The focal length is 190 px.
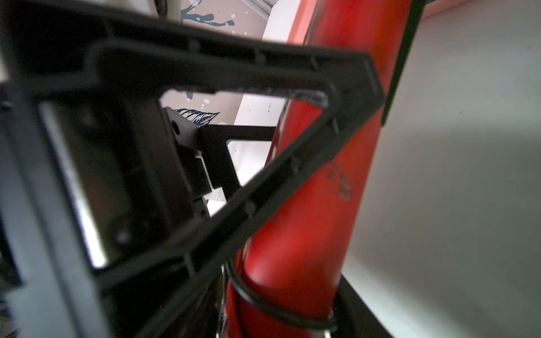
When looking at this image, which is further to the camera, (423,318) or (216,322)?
(423,318)

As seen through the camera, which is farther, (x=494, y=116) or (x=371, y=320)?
(x=494, y=116)

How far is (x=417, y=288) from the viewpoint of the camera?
0.106 meters

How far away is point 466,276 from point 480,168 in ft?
0.166

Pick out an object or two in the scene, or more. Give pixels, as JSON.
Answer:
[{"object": "red casing", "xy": [307, 234]}]

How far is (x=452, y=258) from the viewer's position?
9.7 centimetres

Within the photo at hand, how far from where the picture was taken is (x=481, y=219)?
9.2 centimetres

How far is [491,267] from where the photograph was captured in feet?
0.282

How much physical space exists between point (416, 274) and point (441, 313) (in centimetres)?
1.8

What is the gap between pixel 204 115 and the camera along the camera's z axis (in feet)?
1.800

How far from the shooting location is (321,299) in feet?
0.208

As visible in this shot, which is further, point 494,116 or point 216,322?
point 494,116

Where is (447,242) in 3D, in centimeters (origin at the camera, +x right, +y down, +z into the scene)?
(9.3, 3.7, 10.0)

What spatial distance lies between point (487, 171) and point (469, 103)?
0.036 meters

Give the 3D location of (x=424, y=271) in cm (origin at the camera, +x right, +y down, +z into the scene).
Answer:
(8.5, 5.4, 10.4)

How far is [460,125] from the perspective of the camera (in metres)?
0.106

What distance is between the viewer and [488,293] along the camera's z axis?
0.085 metres

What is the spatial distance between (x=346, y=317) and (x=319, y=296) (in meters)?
0.010
